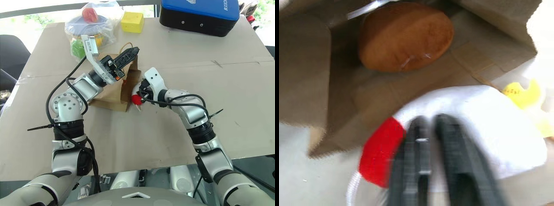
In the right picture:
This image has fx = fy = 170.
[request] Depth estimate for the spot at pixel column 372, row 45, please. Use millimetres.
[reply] 142
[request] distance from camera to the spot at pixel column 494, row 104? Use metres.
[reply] 0.096
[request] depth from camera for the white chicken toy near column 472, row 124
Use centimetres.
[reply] 9.1
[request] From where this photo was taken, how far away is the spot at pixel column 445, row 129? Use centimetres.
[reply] 8.1
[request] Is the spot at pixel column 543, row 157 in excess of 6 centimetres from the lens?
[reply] yes
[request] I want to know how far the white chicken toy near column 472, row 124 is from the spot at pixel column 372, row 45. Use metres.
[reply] 0.104
